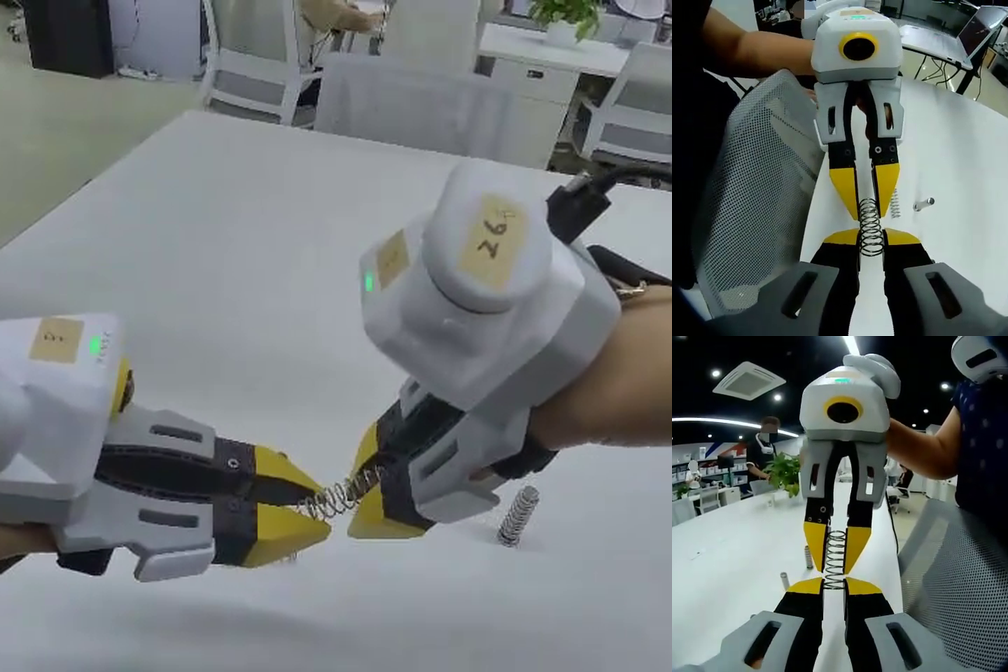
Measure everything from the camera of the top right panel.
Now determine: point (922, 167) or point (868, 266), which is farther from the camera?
point (922, 167)

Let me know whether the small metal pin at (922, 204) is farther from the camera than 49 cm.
No

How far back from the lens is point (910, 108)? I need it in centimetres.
33.6

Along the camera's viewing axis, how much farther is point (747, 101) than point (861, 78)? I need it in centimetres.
5.8

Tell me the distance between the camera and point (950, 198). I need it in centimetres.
23.1

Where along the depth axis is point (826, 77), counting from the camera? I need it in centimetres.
10.4

